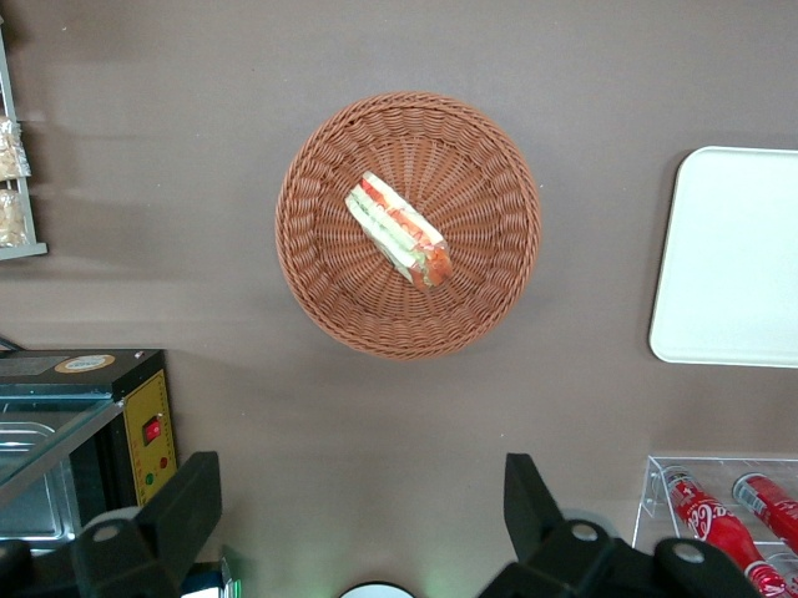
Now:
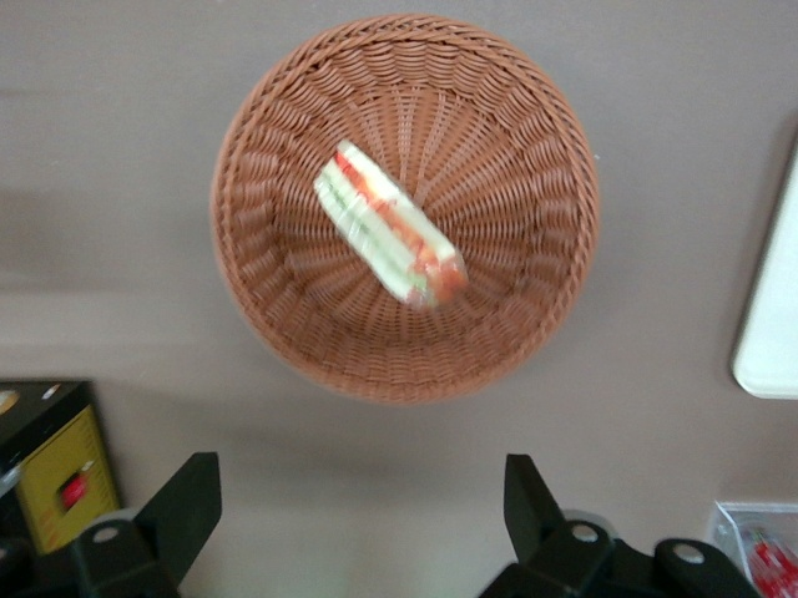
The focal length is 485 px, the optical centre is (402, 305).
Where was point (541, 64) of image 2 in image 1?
[501, 123]
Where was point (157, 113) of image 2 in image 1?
[236, 152]
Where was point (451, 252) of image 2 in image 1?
[441, 238]
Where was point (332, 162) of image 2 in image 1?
[358, 186]
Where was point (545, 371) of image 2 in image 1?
[511, 344]
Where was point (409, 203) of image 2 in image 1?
[413, 210]
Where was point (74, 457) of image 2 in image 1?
[152, 406]
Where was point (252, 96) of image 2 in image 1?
[309, 140]
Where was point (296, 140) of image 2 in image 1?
[333, 171]
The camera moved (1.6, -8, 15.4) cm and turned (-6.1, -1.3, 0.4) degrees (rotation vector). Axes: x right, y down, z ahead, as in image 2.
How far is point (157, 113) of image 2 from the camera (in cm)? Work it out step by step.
Same point in image 1: (236, 152)
Lens distortion: small
Corrected for the turn = (236, 152) rotated by (6.1, 1.3, -0.4) degrees = (241, 96)
Disparity in x = 241 - 157 = 84 px
Pixels from centre = 241 - 402 = -161 px
Depth = (focal length × move right - pixels from centre × move ahead) / disparity = (485 × 1.6 - (-161) × 15.4) / 84 = (776 - (-2479.4)) / 84 = 3255.4 / 84 = 38.8 cm
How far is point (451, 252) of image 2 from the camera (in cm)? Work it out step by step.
Same point in image 1: (441, 238)
Lens distortion: small
Corrected for the turn = (441, 238) rotated by (6.1, 1.3, -0.4) degrees = (452, 184)
Disparity in y = 184 - 252 = -68 px
Pixels from centre = 184 - 305 = -121 px
Depth = (focal length × move down - pixels from centre × move ahead) / disparity = (485 × (-8) - (-121) × 15.4) / (-68) = (-3880 - (-1863.4)) / (-68) = -2016.6 / (-68) = 29.7 cm
